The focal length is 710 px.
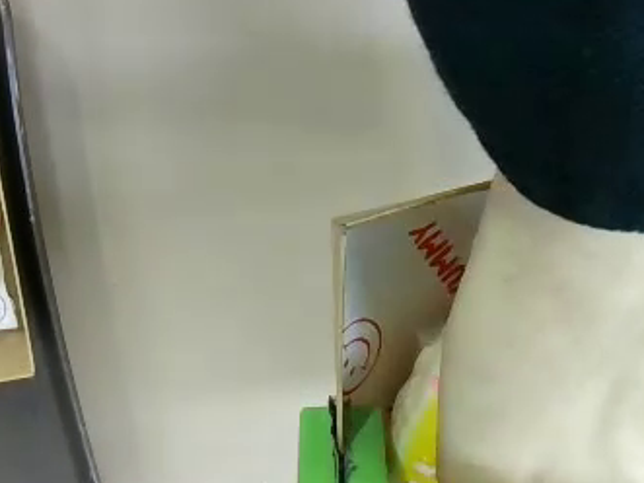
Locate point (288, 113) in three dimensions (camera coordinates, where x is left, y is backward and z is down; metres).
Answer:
(0.014, -0.295, -0.054)

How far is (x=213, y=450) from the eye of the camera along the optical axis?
1.107ft

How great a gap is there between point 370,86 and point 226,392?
15.7cm

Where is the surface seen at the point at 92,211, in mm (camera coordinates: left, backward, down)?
(99, -294, -13)

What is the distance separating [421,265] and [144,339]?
205mm

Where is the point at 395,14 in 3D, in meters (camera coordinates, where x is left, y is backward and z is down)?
(-0.031, -0.289, -0.097)

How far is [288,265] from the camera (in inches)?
12.39

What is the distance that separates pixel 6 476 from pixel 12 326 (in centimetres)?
9.0

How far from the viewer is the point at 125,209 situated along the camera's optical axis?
0.970ft

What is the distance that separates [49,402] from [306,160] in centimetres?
16.6

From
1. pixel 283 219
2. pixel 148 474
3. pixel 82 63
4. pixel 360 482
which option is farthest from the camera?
pixel 148 474

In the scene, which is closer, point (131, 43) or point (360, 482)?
point (360, 482)

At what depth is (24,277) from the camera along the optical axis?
28.6 cm

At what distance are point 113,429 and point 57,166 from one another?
0.428 ft

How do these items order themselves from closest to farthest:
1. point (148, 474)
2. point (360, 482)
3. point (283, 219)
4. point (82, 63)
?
point (360, 482) → point (82, 63) → point (283, 219) → point (148, 474)

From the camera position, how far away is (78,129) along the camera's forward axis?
0.28 metres

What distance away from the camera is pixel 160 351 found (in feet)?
1.04

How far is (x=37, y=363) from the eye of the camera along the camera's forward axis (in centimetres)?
30.6

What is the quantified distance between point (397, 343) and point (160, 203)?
0.18 metres

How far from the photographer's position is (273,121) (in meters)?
0.29

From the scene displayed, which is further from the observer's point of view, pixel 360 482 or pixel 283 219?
pixel 283 219

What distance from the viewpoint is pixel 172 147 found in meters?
0.29

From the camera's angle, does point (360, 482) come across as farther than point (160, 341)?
No
